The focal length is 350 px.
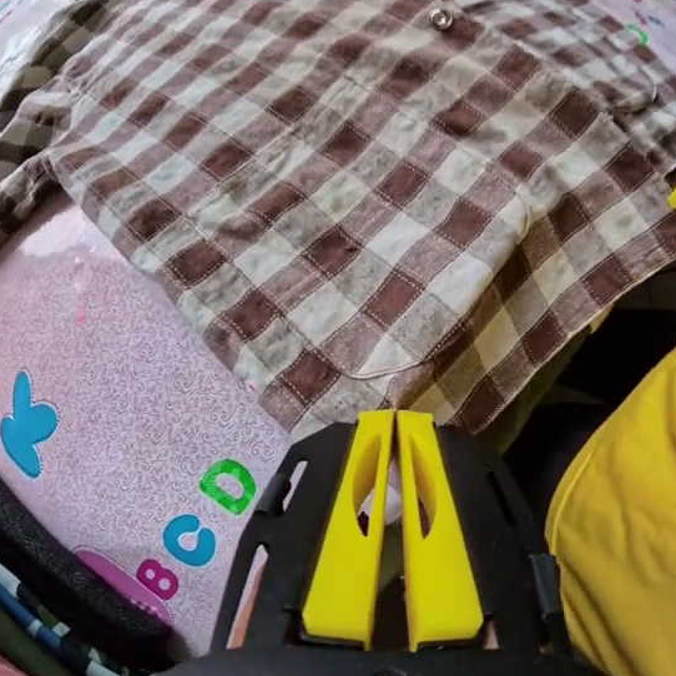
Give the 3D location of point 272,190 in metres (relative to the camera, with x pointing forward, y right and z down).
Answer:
(0.256, -0.050, -0.111)

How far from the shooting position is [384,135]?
257 mm

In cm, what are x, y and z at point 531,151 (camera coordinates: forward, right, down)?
(23.1, 14.1, -15.2)

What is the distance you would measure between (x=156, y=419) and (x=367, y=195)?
0.232 metres

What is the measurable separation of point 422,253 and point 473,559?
207mm

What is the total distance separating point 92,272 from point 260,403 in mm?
197

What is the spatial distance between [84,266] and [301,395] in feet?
0.765

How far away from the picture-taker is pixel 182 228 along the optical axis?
24.9 cm

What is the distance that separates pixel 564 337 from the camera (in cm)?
22.9

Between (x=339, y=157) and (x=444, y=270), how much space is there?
4.74 inches

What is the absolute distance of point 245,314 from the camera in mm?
242

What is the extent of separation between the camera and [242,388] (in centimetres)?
24.8

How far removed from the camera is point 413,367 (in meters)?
0.222

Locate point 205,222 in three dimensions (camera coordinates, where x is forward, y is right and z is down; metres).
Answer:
(0.251, -0.098, -0.088)

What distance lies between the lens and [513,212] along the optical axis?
8.93 inches

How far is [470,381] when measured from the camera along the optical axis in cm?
22.8

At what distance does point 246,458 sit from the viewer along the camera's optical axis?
243 mm

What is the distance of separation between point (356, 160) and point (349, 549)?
0.266 metres
